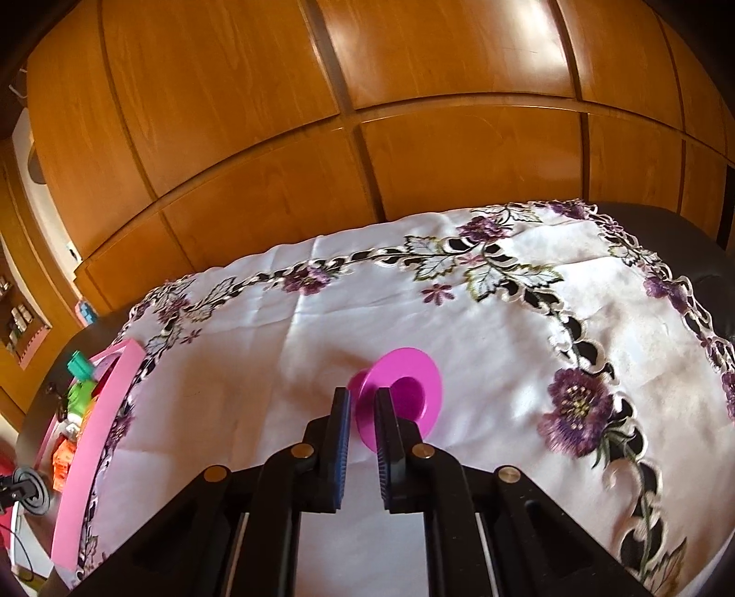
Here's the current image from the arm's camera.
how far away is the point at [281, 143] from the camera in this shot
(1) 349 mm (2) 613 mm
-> 1
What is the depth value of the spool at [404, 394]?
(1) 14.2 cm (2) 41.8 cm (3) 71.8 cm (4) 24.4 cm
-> 1
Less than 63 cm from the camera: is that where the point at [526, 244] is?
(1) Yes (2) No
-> 1
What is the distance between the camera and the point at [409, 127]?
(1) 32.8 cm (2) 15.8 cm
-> 1
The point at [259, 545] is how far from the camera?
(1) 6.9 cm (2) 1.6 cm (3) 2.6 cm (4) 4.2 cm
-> 4
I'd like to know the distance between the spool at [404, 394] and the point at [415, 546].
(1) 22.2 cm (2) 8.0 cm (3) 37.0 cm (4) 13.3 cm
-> 2
